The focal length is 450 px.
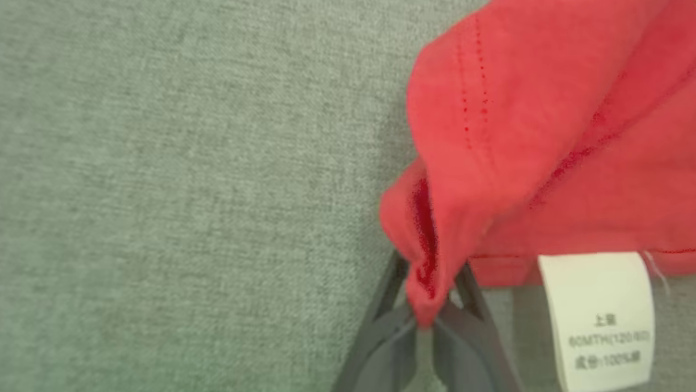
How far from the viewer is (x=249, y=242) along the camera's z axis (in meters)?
0.107

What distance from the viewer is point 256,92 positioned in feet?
0.417

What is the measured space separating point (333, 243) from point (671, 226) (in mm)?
103

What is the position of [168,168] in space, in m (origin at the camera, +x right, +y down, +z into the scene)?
(-0.042, -0.006, 0.113)

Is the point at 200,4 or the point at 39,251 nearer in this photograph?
the point at 39,251

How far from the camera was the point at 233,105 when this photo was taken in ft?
0.407

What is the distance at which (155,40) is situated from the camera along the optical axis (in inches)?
5.16

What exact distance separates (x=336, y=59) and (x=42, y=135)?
7.5 centimetres

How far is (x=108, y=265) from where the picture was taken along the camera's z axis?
10.2 cm

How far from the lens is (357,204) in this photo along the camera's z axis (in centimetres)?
11.5

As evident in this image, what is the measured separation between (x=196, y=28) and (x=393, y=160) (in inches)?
2.61

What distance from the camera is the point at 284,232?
110 mm

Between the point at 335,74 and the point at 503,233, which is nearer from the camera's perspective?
the point at 503,233

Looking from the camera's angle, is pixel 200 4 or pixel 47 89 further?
pixel 200 4

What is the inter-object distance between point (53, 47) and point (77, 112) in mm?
22

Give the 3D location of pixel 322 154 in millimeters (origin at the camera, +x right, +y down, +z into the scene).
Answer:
(-6, -11, 121)

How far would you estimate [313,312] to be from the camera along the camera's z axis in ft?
0.335

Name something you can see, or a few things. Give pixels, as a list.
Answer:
- white label [600, 321]
